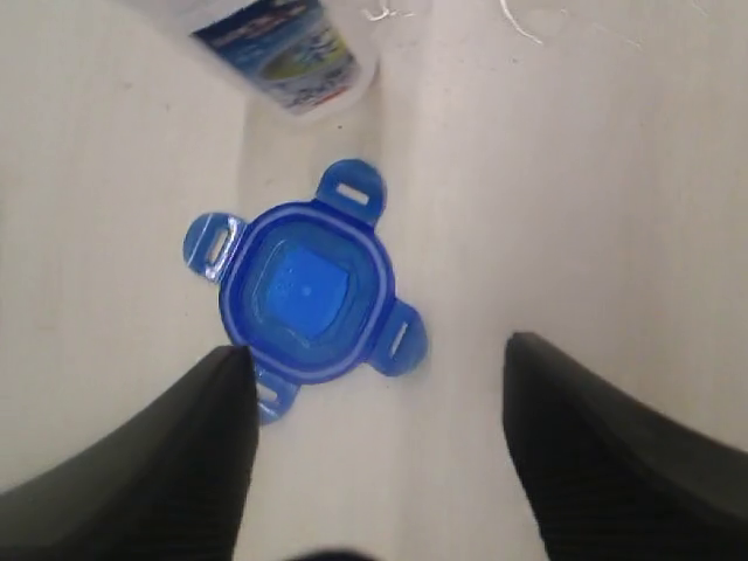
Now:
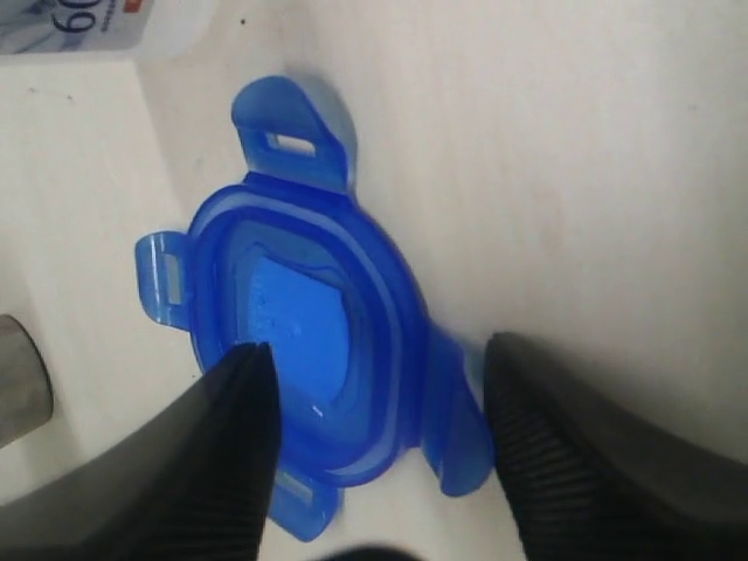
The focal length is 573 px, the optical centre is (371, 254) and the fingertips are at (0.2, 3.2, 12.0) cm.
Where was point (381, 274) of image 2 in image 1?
[385, 269]
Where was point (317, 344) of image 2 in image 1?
[318, 301]
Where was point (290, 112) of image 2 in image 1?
[363, 179]
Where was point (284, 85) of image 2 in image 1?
[366, 167]
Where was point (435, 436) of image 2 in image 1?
[383, 354]
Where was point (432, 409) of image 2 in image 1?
[383, 341]
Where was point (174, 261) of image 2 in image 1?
[224, 234]
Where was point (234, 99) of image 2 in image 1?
[333, 163]
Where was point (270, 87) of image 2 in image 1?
[358, 164]
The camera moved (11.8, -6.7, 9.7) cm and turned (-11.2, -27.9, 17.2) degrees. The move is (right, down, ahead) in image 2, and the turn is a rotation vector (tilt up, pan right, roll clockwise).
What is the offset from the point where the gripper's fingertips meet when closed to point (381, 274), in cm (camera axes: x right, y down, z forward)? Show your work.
Same point in image 1: (385, 269)
Lens distortion: small
With the camera's turn undone = (385, 269) rotated by (11.2, 27.9, -17.2) degrees = (677, 96)
Parallax in x = 677 - 381 = 296 px
Pixels from centre = 677 - 371 = 306 px
Depth = (focal length * move right - pixels from centre * move ahead) / parallax = (573 * 11.8 - 306 * 9.7) / 296 = (6761.4 - 2968.2) / 296 = 3793.2 / 296 = 12.8 cm
Right of the camera = (x - centre x) * depth / focal length = (381 - 371) * 12.8 / 573 = 0.2 cm
Down from the camera = (y - centre y) * depth / focal length = (274 - 254) * 12.8 / 573 = 0.4 cm
From the fingertips = (right, down, depth) - fingertips = (0.2, 0.4, 12.8) - (0.2, 3.2, 12.0) = (0.0, -2.8, 0.8) cm
Between the fingers? no
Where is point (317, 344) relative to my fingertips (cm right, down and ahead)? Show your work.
Same point in image 1: (318, 301)
Lens distortion: small
With the camera's turn undone = (318, 301) rotated by (11.2, 27.9, -17.2) degrees = (607, 157)
Parallax in x = 607 - 317 = 290 px
Pixels from centre = 607 - 371 = 236 px
Depth = (focal length * move right - pixels from centre * move ahead) / parallax = (573 * 11.8 - 236 * 9.7) / 290 = (6761.4 - 2289.2) / 290 = 4472.2 / 290 = 15.4 cm
Right of the camera = (x - centre x) * depth / focal length = (317 - 371) * 15.4 / 573 = -1.5 cm
Down from the camera = (y - centre y) * depth / focal length = (344 - 254) * 15.4 / 573 = 2.4 cm
From the fingertips = (right, down, depth) - fingertips = (-1.5, 2.4, 15.4) - (0.2, 3.2, 12.0) = (-1.7, -0.8, 3.4) cm
Between the fingers? no
